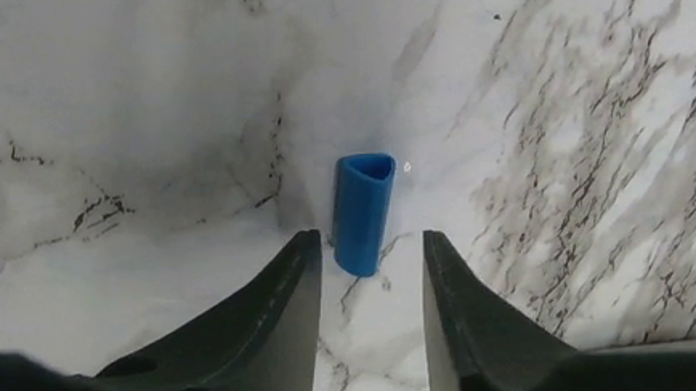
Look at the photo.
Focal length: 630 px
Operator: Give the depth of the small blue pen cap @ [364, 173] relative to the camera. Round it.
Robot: 15 cm
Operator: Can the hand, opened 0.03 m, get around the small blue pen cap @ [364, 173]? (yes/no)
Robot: Yes
